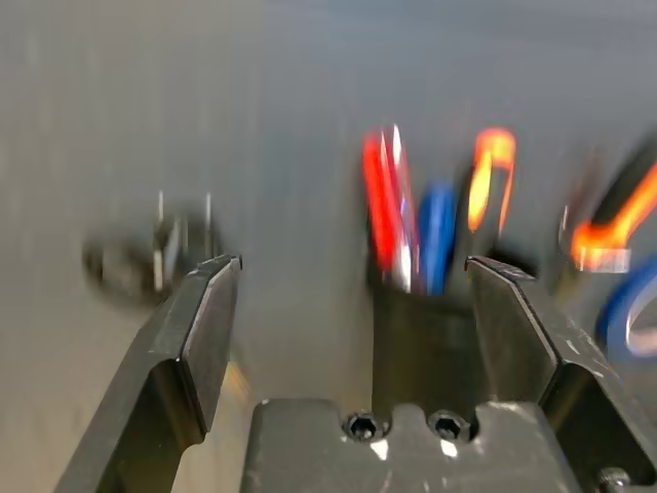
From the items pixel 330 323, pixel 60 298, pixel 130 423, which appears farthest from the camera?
pixel 330 323

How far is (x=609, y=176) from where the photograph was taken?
0.897 feet

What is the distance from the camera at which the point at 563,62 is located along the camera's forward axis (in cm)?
22.9

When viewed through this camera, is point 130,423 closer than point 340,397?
Yes

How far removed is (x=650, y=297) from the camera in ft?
1.061

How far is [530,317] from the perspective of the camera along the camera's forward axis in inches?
3.50

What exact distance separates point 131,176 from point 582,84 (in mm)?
262

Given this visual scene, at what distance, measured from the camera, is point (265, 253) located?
247 mm

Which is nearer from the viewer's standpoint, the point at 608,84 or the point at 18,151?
the point at 18,151

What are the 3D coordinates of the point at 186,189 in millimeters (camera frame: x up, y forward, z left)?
(31, 219, 76)

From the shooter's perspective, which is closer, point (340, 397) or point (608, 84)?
point (608, 84)

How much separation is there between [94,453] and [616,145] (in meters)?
0.319

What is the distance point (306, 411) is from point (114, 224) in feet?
0.646

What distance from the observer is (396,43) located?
20.6 cm

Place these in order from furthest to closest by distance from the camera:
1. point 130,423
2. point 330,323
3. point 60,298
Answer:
point 330,323, point 60,298, point 130,423

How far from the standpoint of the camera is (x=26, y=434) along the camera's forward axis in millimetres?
276

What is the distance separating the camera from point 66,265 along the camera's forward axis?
22.6 centimetres

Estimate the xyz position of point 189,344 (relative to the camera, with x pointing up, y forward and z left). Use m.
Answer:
(-0.020, 0.083, 0.028)

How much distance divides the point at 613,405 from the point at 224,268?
9.2 centimetres

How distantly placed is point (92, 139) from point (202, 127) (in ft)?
0.174

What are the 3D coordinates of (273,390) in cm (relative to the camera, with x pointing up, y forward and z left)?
(-10.9, 30.3, 4.0)

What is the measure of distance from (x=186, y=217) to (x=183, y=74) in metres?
0.075

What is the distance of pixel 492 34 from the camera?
21.3 centimetres
